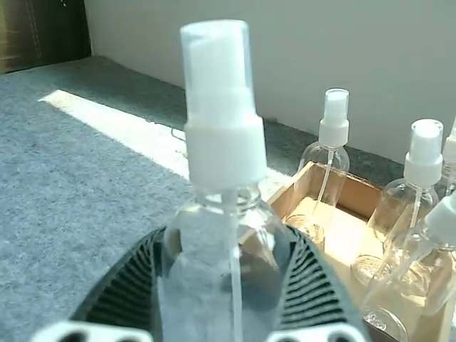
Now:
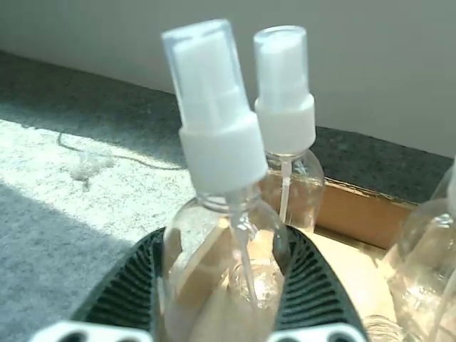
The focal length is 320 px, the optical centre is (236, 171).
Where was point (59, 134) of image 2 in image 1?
[171, 129]
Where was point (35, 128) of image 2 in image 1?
[155, 123]
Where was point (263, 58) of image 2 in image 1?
[328, 101]
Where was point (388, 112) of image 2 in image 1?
[403, 143]
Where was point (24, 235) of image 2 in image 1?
[162, 183]
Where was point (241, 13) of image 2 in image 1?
[306, 63]
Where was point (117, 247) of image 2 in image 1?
hidden
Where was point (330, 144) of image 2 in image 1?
[358, 160]
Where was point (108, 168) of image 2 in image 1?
hidden
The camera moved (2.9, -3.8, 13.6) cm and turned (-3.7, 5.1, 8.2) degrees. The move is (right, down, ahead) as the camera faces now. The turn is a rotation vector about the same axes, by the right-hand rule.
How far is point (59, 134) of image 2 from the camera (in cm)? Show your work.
In image 1: (171, 129)
Lens distortion: small
Without the rotation = (171, 129) rotated by (3.7, -5.1, -8.2) degrees = (133, 119)
Shift in x = 133 − 59 = 74 px
Pixels from centre = 133 − 236 = -103 px
Depth = (focal length × move right − pixels from centre × move ahead) / shift = (320 × 2.9 − (-103) × 13.6) / 74 = (928 − (-1400.8)) / 74 = 2328.8 / 74 = 31.5 cm
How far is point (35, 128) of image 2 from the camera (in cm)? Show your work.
In image 1: (155, 123)
Lens distortion: small
Without the rotation = (155, 123) rotated by (3.7, -5.1, -8.2) degrees = (115, 115)
Shift in x = 115 − 35 = 80 px
Pixels from centre = 115 − 236 = -121 px
Depth = (focal length × move right − pixels from centre × move ahead) / shift = (320 × 2.9 − (-121) × 13.6) / 80 = (928 − (-1645.6)) / 80 = 2573.6 / 80 = 32.2 cm
